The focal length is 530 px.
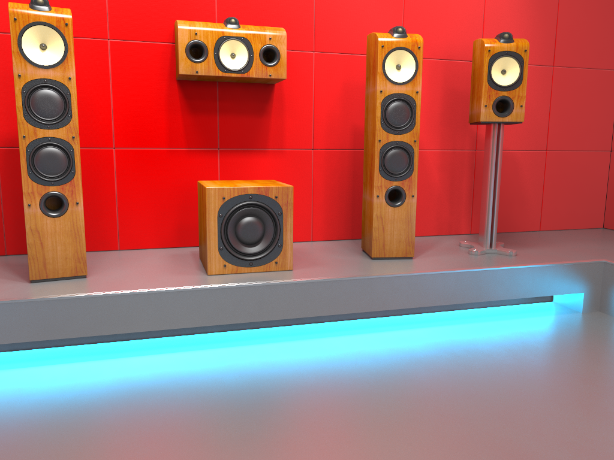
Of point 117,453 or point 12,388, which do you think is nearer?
point 117,453

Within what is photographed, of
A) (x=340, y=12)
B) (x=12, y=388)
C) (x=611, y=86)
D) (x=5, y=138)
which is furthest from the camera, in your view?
(x=611, y=86)

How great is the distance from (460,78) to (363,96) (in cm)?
60

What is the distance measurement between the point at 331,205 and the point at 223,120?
0.73 m

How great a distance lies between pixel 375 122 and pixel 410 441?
1.42m

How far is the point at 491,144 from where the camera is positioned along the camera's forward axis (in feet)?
8.48

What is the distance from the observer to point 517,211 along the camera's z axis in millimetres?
3271

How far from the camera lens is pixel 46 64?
75.9 inches

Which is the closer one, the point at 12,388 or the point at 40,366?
the point at 12,388

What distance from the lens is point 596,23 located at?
3218mm

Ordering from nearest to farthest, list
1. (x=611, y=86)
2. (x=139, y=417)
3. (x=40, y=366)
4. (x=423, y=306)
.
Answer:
(x=139, y=417)
(x=40, y=366)
(x=423, y=306)
(x=611, y=86)

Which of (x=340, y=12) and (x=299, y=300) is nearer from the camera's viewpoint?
(x=299, y=300)

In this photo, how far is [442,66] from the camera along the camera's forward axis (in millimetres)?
2973

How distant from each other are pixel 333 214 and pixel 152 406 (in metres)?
1.59

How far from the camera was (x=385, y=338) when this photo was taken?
2170mm

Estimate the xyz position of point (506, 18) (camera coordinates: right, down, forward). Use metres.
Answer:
(1.14, -1.21, 3.04)

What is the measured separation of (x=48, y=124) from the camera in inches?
77.0

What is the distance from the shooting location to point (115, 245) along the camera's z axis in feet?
8.60

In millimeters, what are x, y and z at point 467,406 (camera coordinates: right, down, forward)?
(487, 538, 1614)

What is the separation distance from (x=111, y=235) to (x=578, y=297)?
2280 millimetres

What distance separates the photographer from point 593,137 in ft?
11.0

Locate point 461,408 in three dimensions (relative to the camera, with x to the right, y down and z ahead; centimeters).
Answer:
(47, 54, 160)

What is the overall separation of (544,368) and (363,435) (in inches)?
32.5
